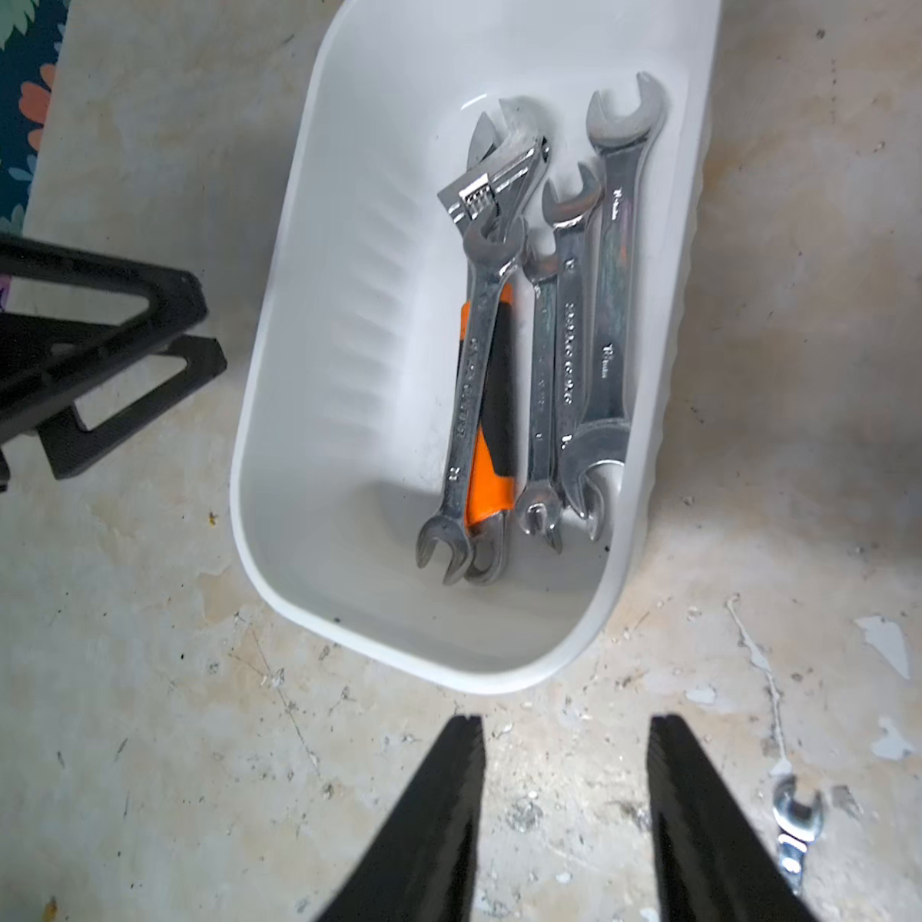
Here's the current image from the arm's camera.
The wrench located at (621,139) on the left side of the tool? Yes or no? No
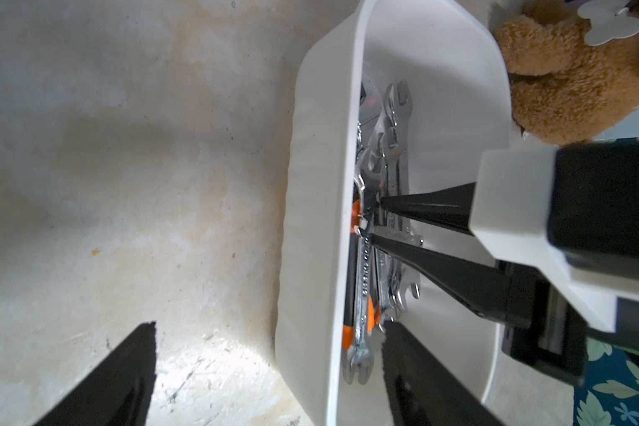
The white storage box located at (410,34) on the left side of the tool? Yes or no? No
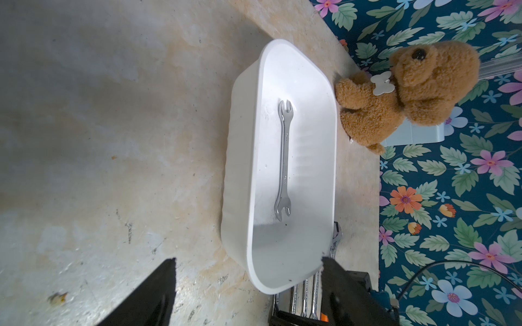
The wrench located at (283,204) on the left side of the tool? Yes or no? No
